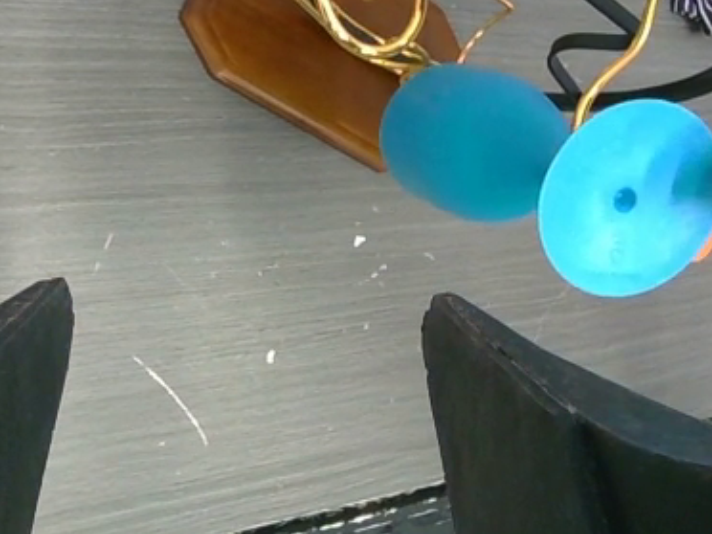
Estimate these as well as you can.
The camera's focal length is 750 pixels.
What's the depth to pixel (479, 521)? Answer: 5 inches
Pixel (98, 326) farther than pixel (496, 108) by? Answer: 4 inches
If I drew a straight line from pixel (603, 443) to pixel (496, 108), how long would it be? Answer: 12 inches
